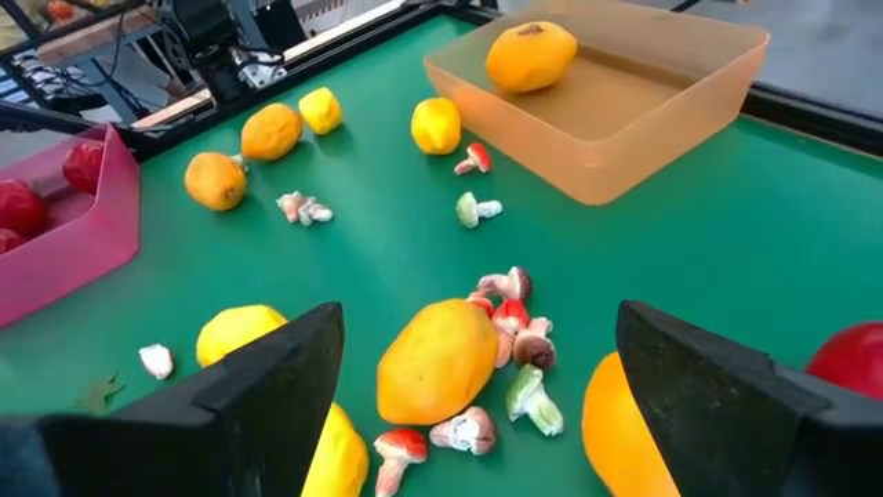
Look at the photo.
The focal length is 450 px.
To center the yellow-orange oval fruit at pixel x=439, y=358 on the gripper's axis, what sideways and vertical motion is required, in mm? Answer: left 12, down 82
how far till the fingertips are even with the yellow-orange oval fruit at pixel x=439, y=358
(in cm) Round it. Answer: 10
